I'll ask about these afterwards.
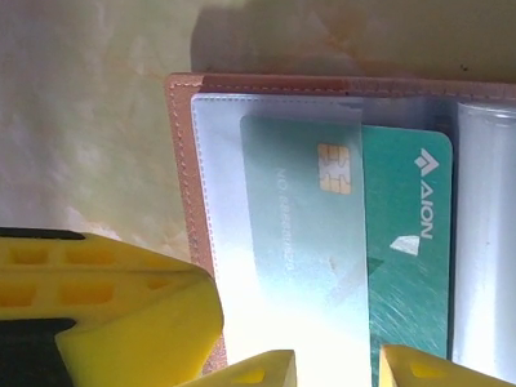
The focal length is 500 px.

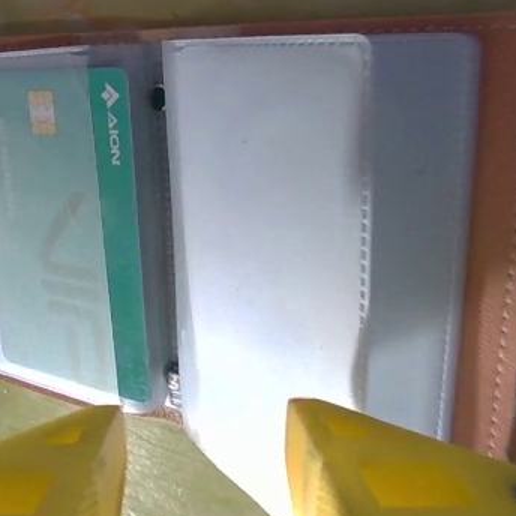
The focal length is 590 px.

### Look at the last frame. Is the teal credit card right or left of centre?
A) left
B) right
A) left

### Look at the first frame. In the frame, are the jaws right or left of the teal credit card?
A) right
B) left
B) left

